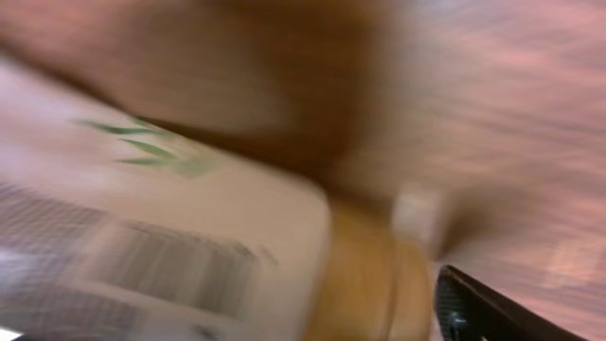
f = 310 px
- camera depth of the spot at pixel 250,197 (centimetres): 10
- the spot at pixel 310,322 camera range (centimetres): 9
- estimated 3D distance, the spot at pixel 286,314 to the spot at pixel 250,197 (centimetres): 4
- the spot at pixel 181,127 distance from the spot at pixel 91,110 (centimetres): 3
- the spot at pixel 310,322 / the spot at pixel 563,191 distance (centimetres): 8
